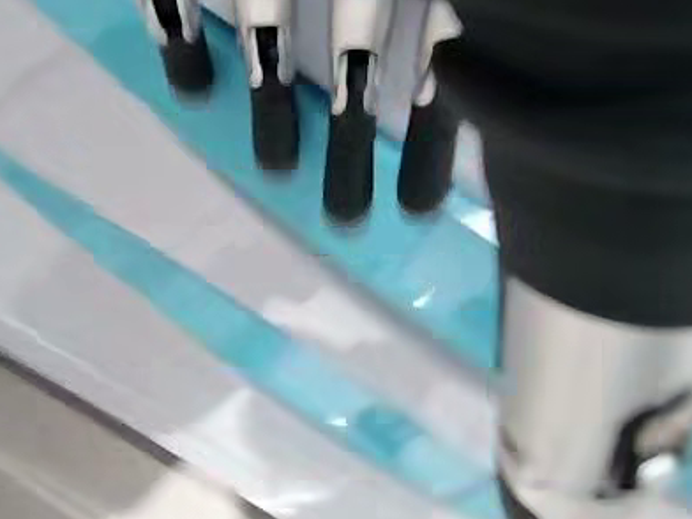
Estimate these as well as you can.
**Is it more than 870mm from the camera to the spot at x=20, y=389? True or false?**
false

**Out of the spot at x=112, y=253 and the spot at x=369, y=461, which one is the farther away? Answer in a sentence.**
In this photo, of the spot at x=112, y=253 and the spot at x=369, y=461, the more distant one is the spot at x=369, y=461.

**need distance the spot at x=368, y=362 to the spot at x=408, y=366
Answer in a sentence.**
As the crow flies, the spot at x=368, y=362 to the spot at x=408, y=366 is 20mm.

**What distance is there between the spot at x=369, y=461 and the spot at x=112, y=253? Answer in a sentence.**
Measured in 3D, the distance from the spot at x=369, y=461 to the spot at x=112, y=253 is 192mm.

